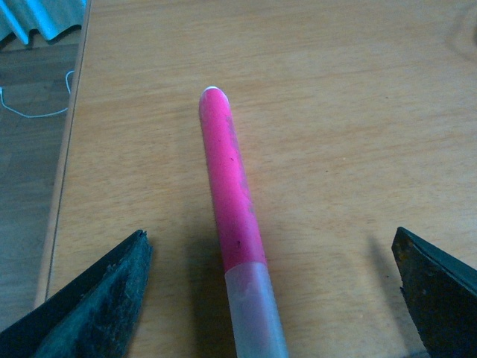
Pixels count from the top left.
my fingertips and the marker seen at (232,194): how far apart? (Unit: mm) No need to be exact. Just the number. 26
